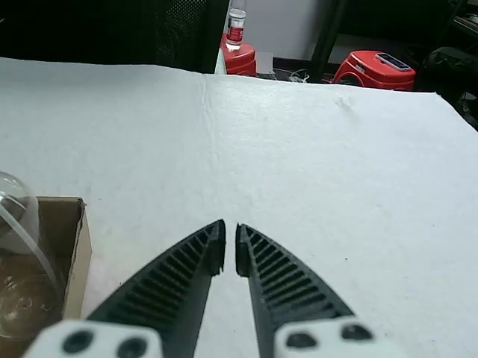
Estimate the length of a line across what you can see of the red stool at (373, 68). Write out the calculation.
Actual size ≈ 29.2 cm
Edges: (341, 65), (415, 74)
Size in the image = sqrt((415 - 341)^2 + (74 - 65)^2) = 75 px
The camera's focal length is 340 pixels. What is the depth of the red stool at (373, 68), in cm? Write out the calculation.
Depth = focal length * actual size / size in the image = 340 * 29.2 / 75 = 132.4 cm
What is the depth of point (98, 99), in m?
0.356
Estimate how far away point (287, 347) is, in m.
0.070
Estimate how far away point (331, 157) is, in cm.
35.2
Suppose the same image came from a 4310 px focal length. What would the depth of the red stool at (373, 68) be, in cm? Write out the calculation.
Depth = focal length * actual size / size in the image = 4310 * 29.2 / 75 = 1678.0 cm
